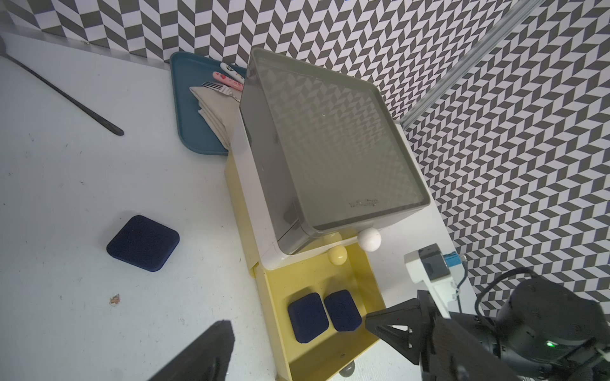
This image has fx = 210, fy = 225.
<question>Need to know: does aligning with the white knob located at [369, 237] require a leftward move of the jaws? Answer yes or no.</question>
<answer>no</answer>
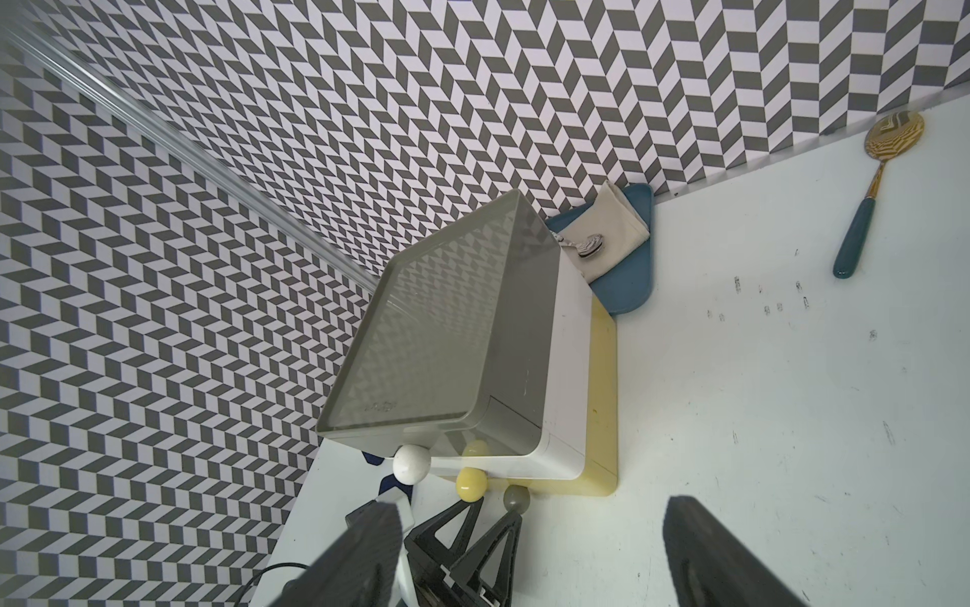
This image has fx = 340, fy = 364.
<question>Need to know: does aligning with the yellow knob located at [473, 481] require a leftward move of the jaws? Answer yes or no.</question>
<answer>yes</answer>
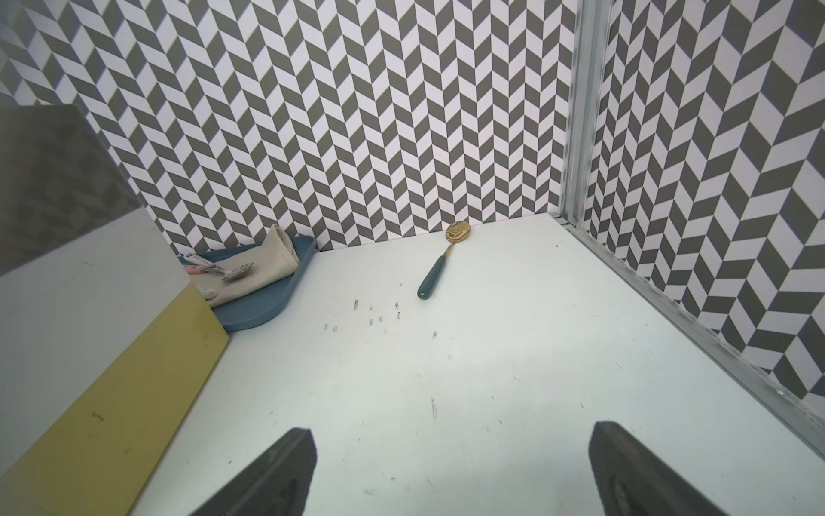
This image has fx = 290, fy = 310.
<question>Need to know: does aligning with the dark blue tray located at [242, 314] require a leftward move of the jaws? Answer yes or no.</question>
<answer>yes</answer>
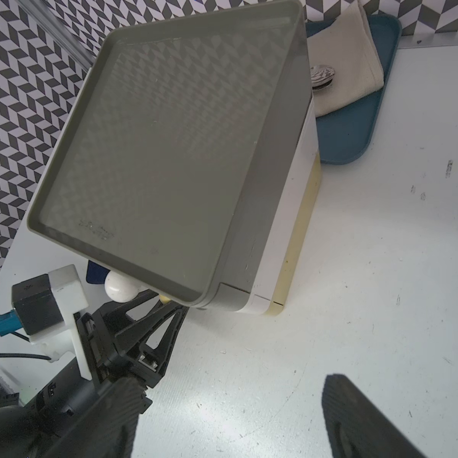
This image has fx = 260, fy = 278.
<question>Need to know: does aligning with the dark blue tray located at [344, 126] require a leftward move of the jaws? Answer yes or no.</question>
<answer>no</answer>
